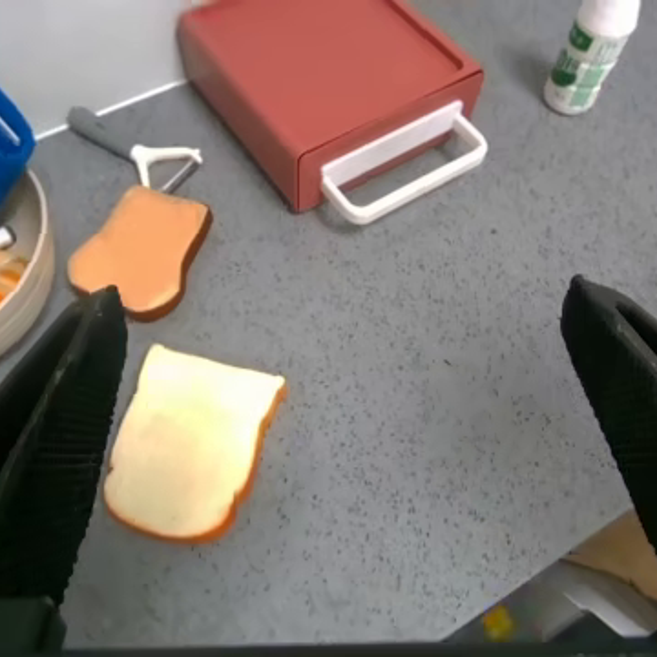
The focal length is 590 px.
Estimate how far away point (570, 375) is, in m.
0.464
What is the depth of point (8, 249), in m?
0.494
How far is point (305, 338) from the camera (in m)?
0.480
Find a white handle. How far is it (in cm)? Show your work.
Position in the image: (444, 119)
Opposite edges: (387, 133), (419, 196)
Apparent span = √((419 - 387)² + (196 - 133)²) = 71 px
True span ≈ 6.3 cm
Distance = focal length · true span / apparent span = 590 · 6.3 / 71 = 52.4 cm
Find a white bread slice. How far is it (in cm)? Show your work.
Position in the image: (185, 455)
Opposite edges: (156, 535), (219, 363)
Apparent span = √((219 - 156)² + (535 - 363)²) = 183 px
True span ≈ 12.8 cm
Distance = focal length · true span / apparent span = 590 · 12.8 / 183 = 41.3 cm
